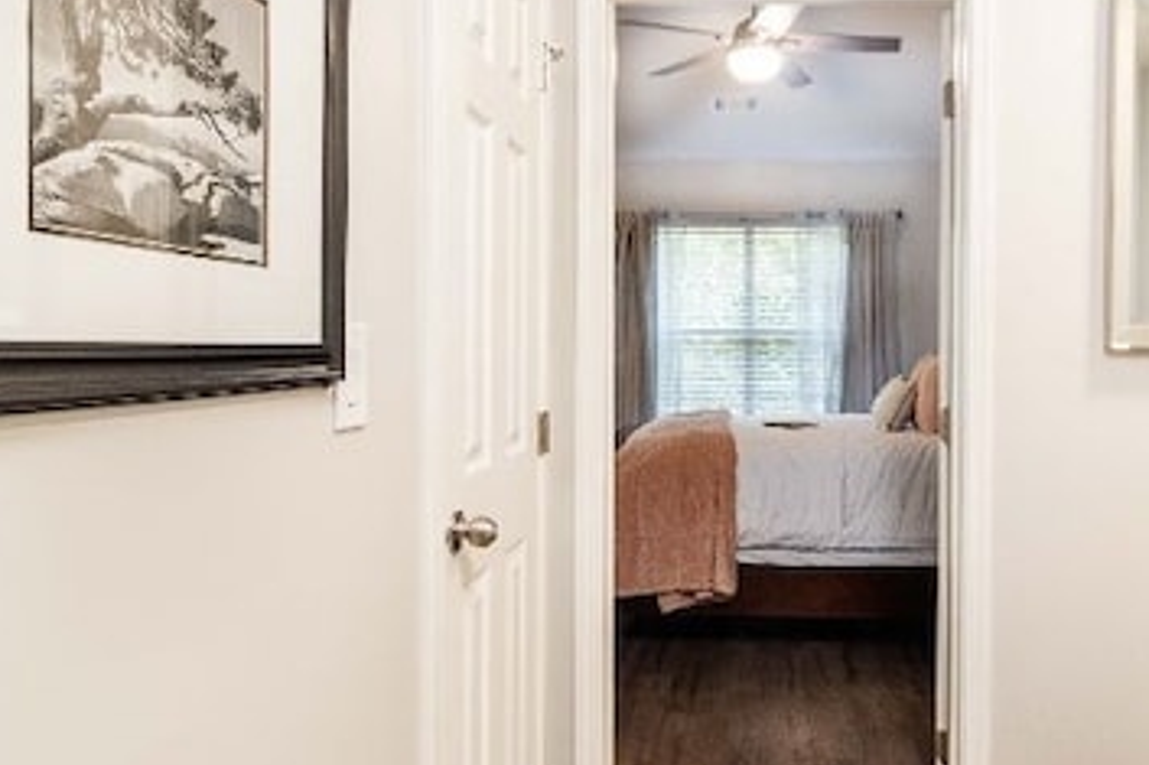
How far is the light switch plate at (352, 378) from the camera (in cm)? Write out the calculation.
Edge pixels: (351, 323), (350, 432)
Actual size ≈ 13.5 cm
Size in pixels = √((351 − 350)² + (432 − 323)²) = 109 px
Focal length ≈ 1060 px
Depth = focal length × actual size / size in pixels = 1060 × 13.5 / 109 = 131.3 cm
